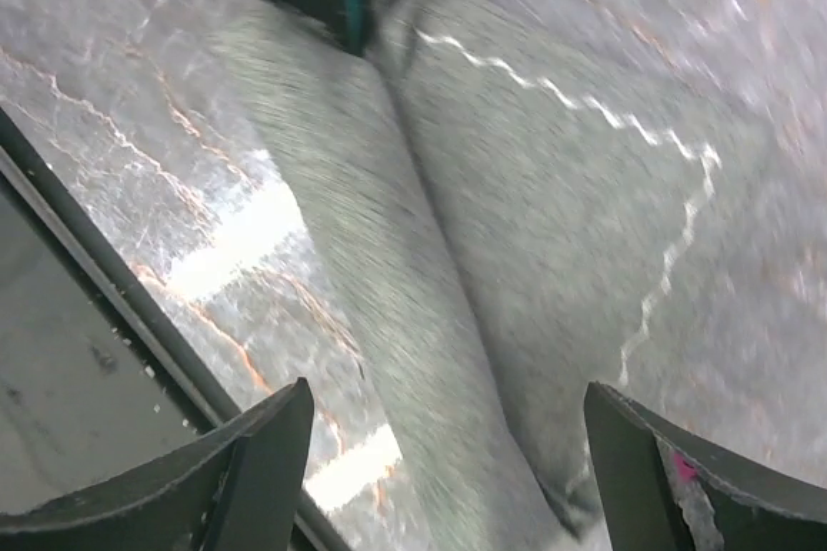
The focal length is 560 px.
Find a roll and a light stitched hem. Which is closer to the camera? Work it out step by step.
Roll: at (457, 346), depth ~ 21.6 cm
Light stitched hem: at (643, 132), depth ~ 23.9 cm
Comparison: 21.6 < 23.9
Answer: roll
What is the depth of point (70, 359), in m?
0.265
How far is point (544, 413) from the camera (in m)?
0.260
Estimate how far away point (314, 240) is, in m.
0.229
